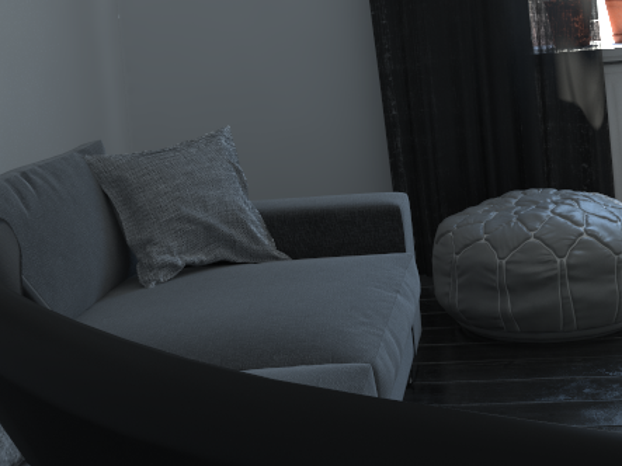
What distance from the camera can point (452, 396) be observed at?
11.0 feet

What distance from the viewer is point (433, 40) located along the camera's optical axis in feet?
14.3

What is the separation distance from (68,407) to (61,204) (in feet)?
9.01

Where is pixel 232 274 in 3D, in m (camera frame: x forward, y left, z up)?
(3.15, 0.20, -0.10)

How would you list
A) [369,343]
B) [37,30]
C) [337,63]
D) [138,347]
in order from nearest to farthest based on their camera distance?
[138,347] → [369,343] → [37,30] → [337,63]

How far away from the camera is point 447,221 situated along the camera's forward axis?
12.8 ft

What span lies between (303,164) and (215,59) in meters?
0.52

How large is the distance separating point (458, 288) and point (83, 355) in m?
3.52

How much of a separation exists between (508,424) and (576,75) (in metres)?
4.25

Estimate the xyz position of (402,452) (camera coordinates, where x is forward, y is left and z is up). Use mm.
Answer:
(204, -14, -33)

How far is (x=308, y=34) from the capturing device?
4.57 meters

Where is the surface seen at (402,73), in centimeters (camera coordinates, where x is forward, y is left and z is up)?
(442, -33, 56)

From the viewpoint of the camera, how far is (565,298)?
11.8 feet

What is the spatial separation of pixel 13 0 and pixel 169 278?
111 centimetres

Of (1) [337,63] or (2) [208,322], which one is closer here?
(2) [208,322]

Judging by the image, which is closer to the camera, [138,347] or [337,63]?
[138,347]

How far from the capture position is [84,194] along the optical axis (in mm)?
3104

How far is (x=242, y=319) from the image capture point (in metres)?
2.70

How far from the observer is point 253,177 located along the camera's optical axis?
4.72m

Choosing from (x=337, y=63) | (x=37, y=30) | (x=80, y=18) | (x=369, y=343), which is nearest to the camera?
(x=369, y=343)

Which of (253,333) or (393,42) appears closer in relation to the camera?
(253,333)

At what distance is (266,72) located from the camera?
4627mm

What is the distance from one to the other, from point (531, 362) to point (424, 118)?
1136 millimetres
